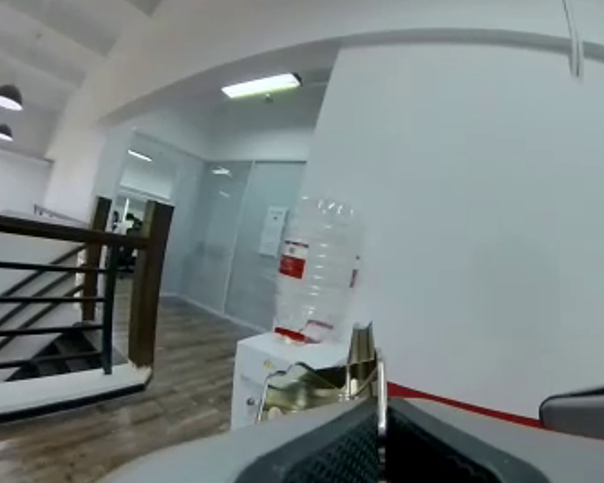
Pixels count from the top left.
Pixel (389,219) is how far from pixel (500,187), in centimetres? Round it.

40 centimetres

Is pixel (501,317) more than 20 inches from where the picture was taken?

Yes

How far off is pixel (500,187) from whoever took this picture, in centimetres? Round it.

73 centimetres

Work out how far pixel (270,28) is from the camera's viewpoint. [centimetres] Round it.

149 centimetres

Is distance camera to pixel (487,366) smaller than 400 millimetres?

No

